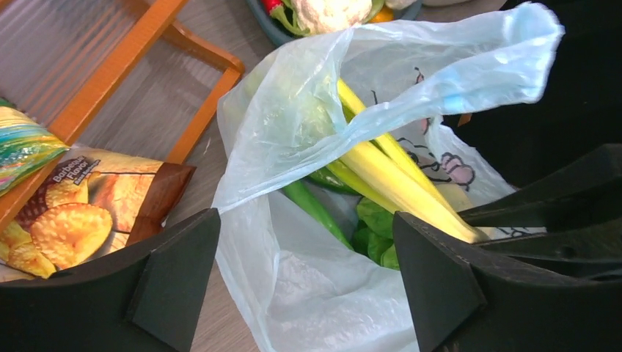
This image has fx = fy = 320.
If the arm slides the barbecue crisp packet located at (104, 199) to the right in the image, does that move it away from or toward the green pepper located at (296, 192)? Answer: Toward
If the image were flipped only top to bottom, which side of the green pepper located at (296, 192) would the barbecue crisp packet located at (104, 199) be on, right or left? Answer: Left
